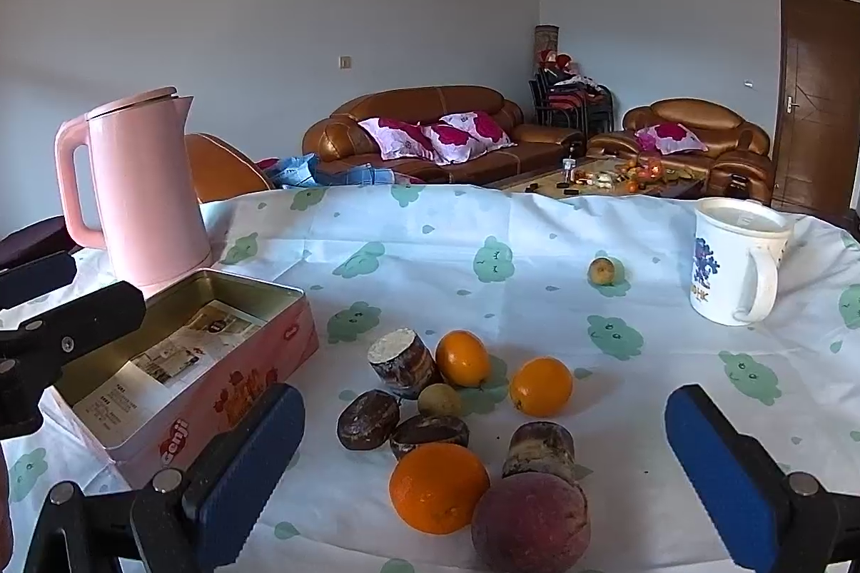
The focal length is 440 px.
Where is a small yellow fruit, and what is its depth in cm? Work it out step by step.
Pixel: (440, 399)
Opposite edges: (417, 398), (461, 400)
Size in pixels = sqrt((461 - 417)^2 + (400 - 398)^2) = 44 px
Real size: about 2.7 cm
Depth = focal length * real size / size in pixels = 440 * 2.7 / 44 = 27.0 cm
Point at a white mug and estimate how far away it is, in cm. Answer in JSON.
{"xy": [741, 237], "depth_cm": 31.4}
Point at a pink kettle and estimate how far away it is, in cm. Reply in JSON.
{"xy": [155, 237], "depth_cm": 39.5}
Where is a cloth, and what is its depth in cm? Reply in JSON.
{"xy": [499, 270], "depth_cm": 46.1}
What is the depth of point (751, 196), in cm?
274.8
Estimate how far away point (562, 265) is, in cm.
45.8
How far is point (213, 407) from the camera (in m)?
0.224
